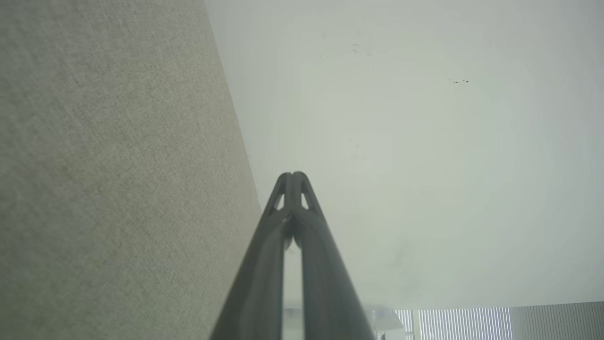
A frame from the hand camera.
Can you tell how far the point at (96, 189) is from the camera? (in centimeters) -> From the viewpoint of this photo, the point at (96, 189) is 14.7 centimeters away.
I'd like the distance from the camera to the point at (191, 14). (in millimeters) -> Along the camera's viewing axis, the point at (191, 14) is 285 millimeters out.
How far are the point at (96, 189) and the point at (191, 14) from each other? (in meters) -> Straight-line distance, the point at (96, 189) to the point at (191, 14): 0.244 meters.
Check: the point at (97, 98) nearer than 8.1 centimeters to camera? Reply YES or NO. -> NO
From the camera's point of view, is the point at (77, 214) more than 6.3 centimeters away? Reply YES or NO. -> YES
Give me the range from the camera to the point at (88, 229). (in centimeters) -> The point at (88, 229) appears at a camera distance of 14.0 centimeters.
